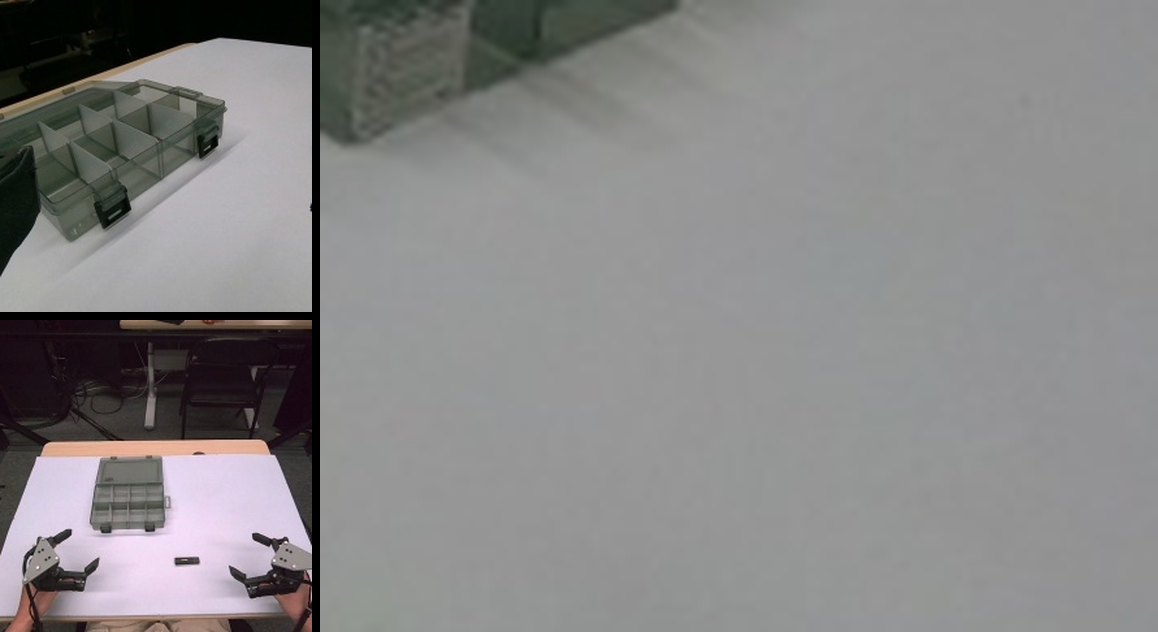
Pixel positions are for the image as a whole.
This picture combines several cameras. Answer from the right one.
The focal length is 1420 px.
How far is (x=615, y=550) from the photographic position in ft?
0.77

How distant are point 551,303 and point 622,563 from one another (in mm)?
68

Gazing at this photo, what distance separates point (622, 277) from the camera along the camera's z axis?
29.5cm

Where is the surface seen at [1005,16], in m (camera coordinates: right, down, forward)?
(0.074, -0.088, 0.435)

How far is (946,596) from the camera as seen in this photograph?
247 mm

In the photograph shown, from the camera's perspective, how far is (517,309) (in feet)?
0.92

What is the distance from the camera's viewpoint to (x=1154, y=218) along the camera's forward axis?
35.9cm

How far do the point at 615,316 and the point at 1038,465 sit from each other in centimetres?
8.2

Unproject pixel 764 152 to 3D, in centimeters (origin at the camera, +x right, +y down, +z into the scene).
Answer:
(0.5, -3.9, 34.6)

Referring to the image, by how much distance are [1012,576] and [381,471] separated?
107mm

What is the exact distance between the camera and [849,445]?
0.886 ft

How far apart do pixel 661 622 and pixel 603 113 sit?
15.5 cm

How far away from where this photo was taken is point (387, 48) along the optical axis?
0.30 metres

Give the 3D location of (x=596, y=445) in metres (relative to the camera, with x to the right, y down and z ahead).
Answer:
(-0.026, 0.023, 0.254)

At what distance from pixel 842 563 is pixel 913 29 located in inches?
8.32

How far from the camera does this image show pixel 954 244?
333 mm

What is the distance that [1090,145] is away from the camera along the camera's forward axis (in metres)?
0.38
